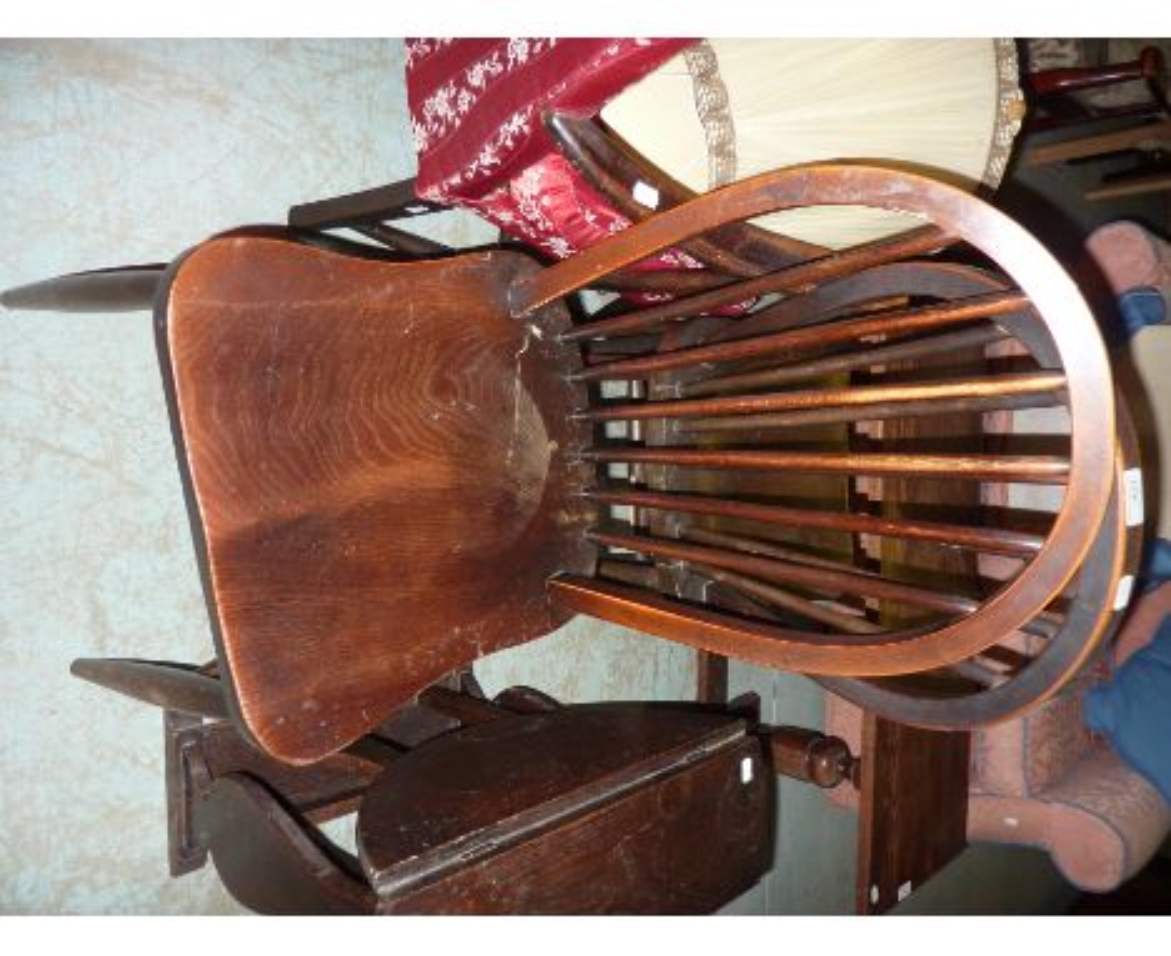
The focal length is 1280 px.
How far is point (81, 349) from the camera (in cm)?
134.5
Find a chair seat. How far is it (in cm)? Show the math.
Position in the image: (364, 471)
Edges: (349, 256), (379, 722)
Apparent span = sqrt((379 - 349)**2 + (722 - 256)**2) = 467 px
True span ~ 37.6 cm
Depth = focal length * true span / apparent span = 1280 * 37.6 / 467 = 103.1 cm
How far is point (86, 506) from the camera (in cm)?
135.7
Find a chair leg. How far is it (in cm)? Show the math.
Position in the image: (156, 684)
Edges: (73, 664), (226, 701)
Apparent span = sqrt((226 - 73)**2 + (701 - 664)**2) = 157 px
True span ~ 13.6 cm
Depth = focal length * true span / apparent span = 1280 * 13.6 / 157 = 110.9 cm
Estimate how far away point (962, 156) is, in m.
1.28
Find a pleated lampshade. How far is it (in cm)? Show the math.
Position in the image: (829, 118)
Edges: (604, 118), (1019, 113)
Apparent span = sqrt((1019 - 604)**2 + (118 - 113)**2) = 415 px
True span ~ 40.2 cm
Depth = focal length * true span / apparent span = 1280 * 40.2 / 415 = 124.0 cm
